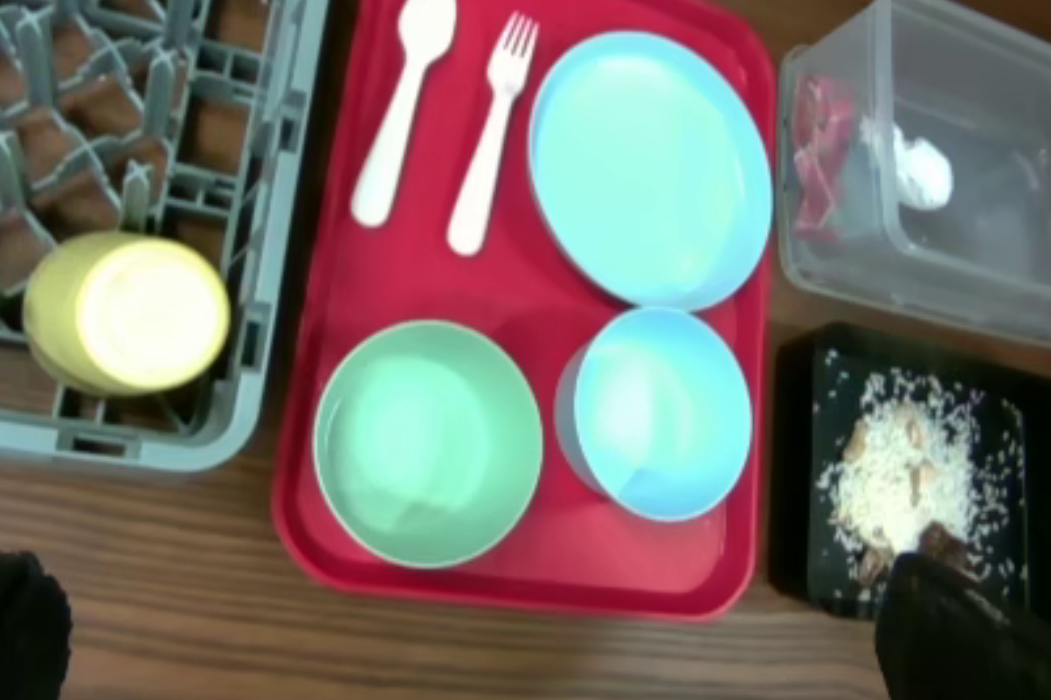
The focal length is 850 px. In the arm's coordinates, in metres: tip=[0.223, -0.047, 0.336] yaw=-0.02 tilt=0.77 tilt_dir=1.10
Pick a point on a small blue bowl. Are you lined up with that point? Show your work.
Small blue bowl: pixel (656, 397)
Going straight down, the gripper lands at: (189, 511)
Offset right in the image ≈ 0.267 m
Offset up in the image ≈ 0.067 m
Image right, in the arm's axes = (cos(yaw), sin(yaw)) = (cos(-0.02), sin(-0.02)) = (1.000, -0.020)
Image up, in the arm's axes = (-sin(yaw), cos(yaw)) = (0.020, 1.000)
Move = offset right × image right + offset up × image up = 0.267 × (1.000, -0.020) + 0.067 × (0.020, 1.000) = (0.268, 0.062) m
Goal = tip + move = (0.223, -0.047) + (0.268, 0.062) = (0.491, 0.015) m
Length of the move = √(0.268² + 0.062²) = 0.275 m
Lined up (within 0.02 m)? 0.275 ≥ 0.02, so no
